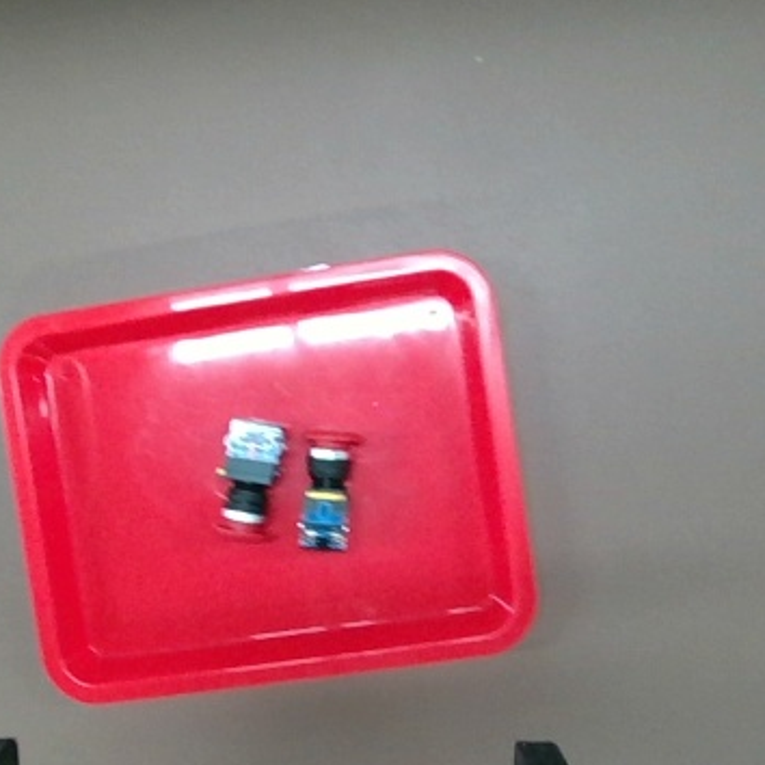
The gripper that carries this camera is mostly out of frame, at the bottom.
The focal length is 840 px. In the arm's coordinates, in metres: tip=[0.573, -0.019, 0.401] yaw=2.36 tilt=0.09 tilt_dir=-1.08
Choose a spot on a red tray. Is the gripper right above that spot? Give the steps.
Red tray: at (122, 396)
Where the gripper would land: (359, 496)
Offset right in the image ~ -0.163 m
Offset up in the image ~ 0.072 m
Image right, in the arm's axes = (cos(yaw), sin(yaw)) = (cos(2.36), sin(2.36)) = (-0.710, 0.704)
Image up, in the arm's axes = (-sin(yaw), cos(yaw)) = (-0.704, -0.710)
Move = offset right * image right + offset up * image up = -0.163 * (-0.710, 0.704) + 0.072 * (-0.704, -0.710) = (0.065, -0.166) m
Target = tip + move = (0.573, -0.019) + (0.065, -0.166) = (0.638, -0.185) m
Distance to move = sqrt(0.065**2 + (-0.166)**2) = 0.178 m
Lined up (within 0.02 m)? 0.178 >= 0.02, so no
